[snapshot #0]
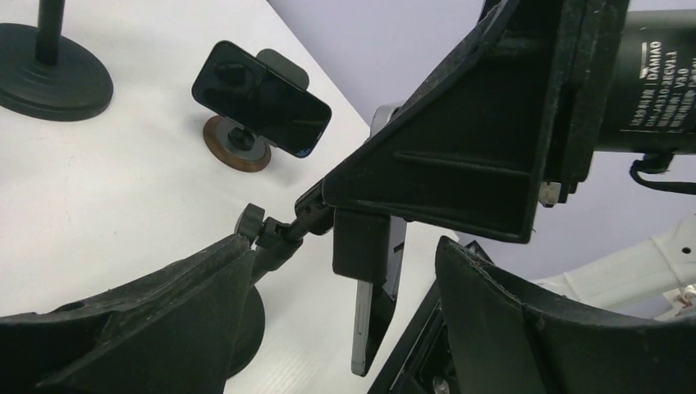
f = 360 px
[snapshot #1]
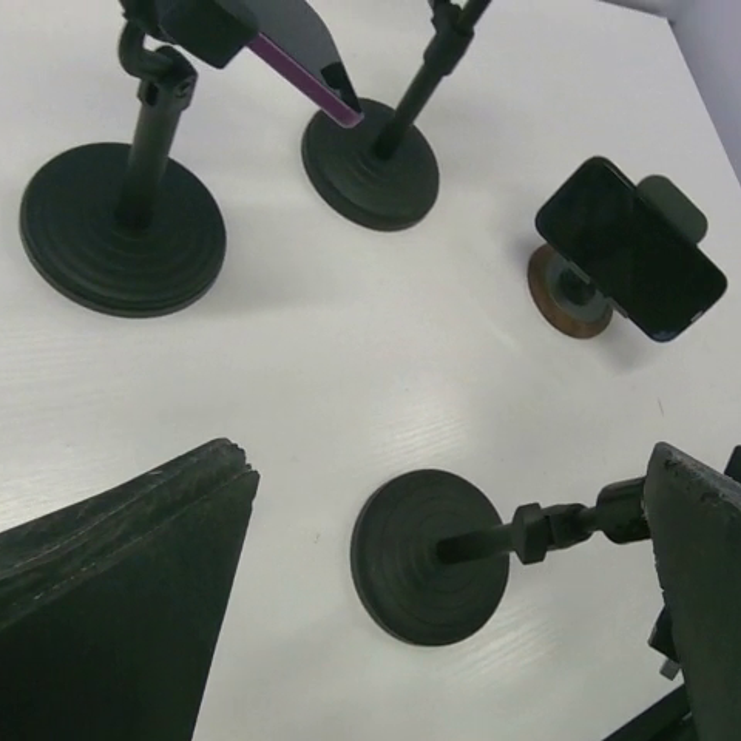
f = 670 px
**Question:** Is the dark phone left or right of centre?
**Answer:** right

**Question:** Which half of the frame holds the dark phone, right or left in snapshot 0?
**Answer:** left

